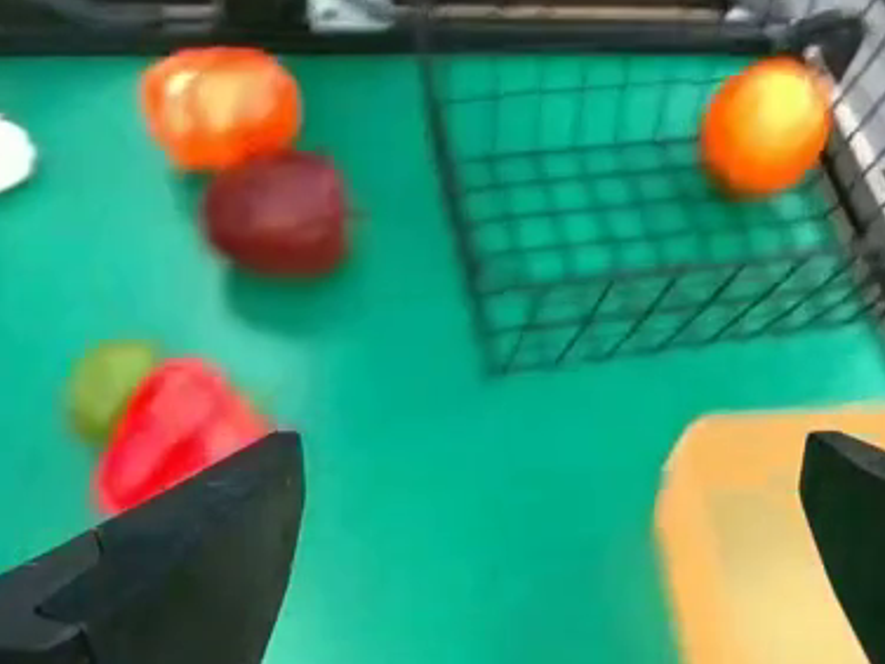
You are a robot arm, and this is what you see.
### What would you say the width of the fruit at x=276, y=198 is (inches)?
2.8

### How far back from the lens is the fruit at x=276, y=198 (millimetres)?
376

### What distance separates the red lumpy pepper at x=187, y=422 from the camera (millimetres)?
307

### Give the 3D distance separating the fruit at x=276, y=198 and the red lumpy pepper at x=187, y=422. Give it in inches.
4.9

